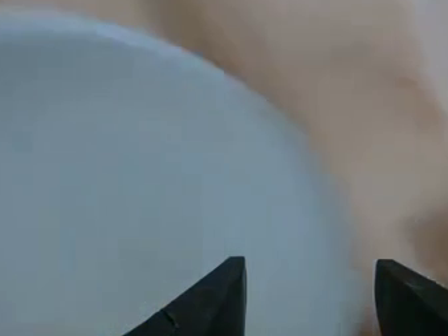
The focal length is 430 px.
Along the gripper's axis, how far is the white bowl at (82, 201) ahead of the jaws?
8.2 centimeters from the fingertips.
Is the white bowl at (82, 201) to the gripper's left or to its right?
Left.
